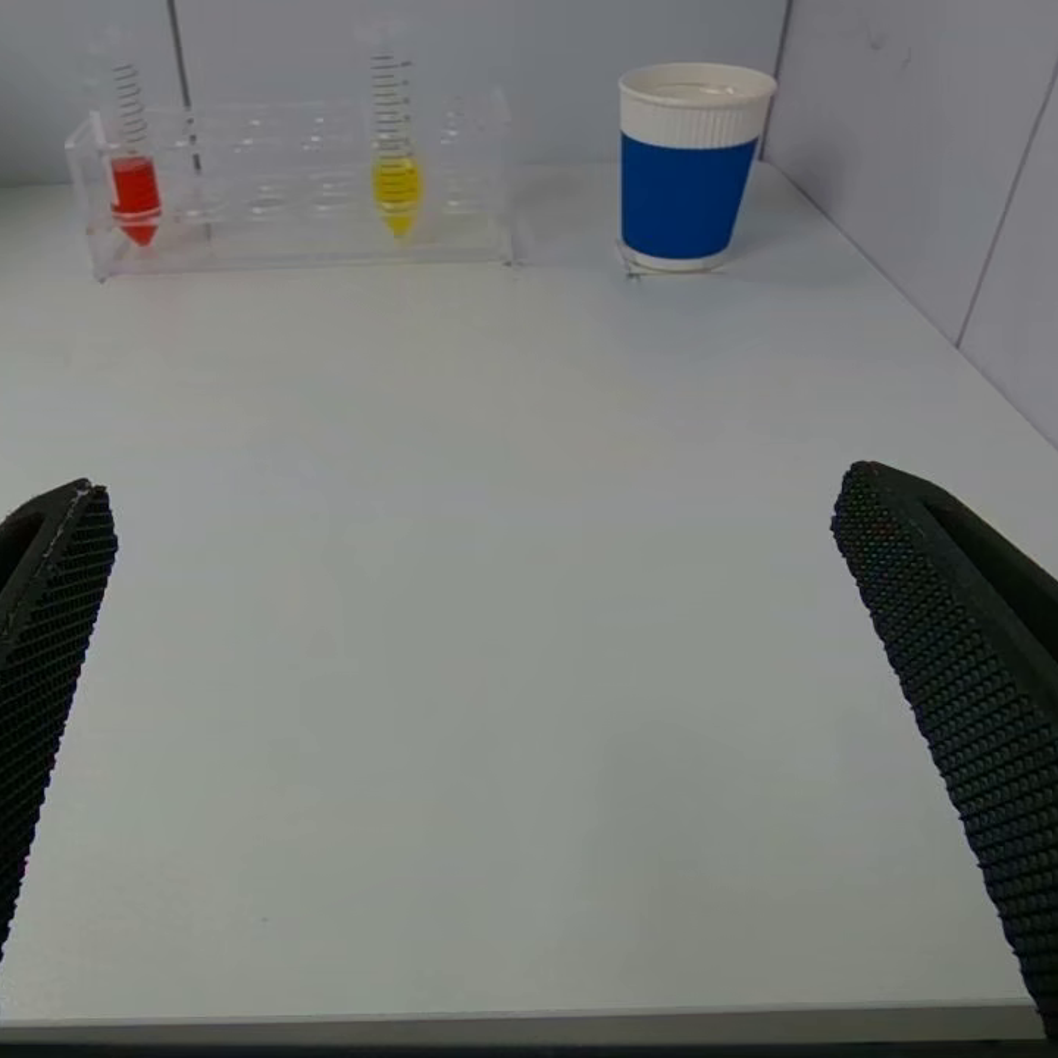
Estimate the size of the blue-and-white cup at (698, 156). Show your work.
Actual size ≈ 11.1 cm
Opposite edges: (698, 63), (698, 269)
Size in the image = 269 − 63 = 206 px
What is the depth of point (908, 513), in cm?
10.9
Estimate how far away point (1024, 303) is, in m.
0.395
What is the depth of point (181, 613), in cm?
31.9
